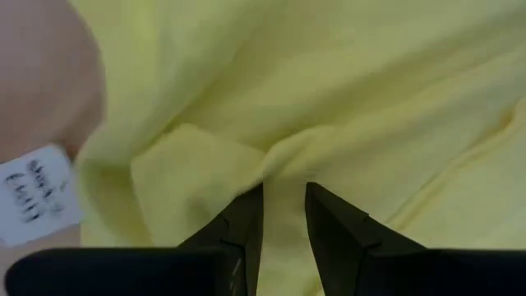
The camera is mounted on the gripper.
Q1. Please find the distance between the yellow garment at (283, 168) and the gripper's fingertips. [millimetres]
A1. About 23 mm.

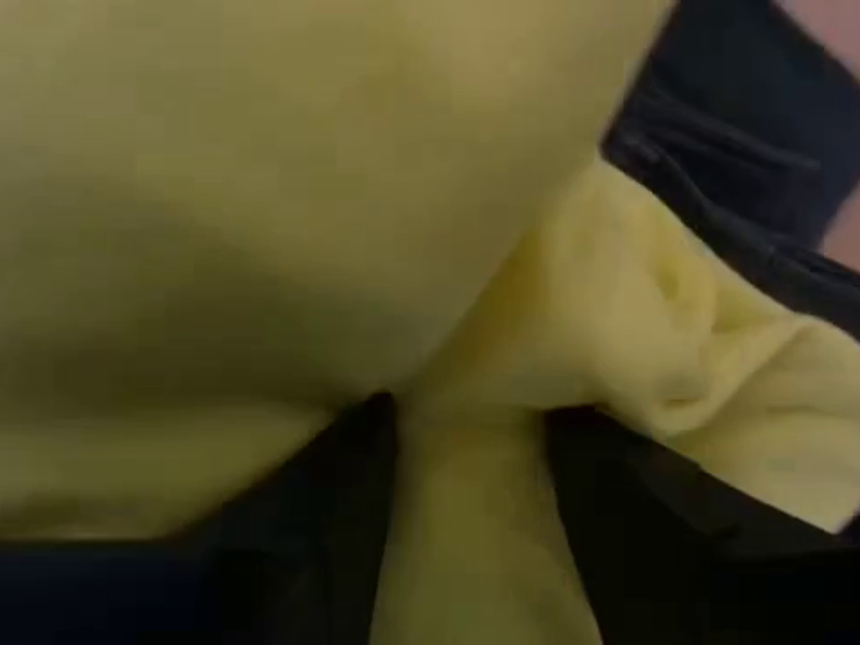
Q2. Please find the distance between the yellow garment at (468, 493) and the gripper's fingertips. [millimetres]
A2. About 12 mm.

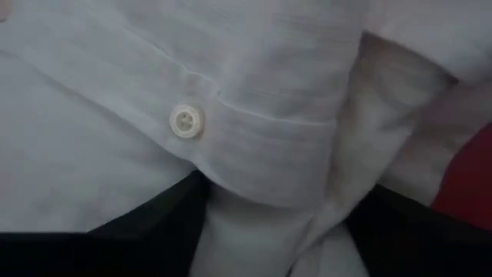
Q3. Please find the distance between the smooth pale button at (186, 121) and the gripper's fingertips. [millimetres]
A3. About 45 mm.

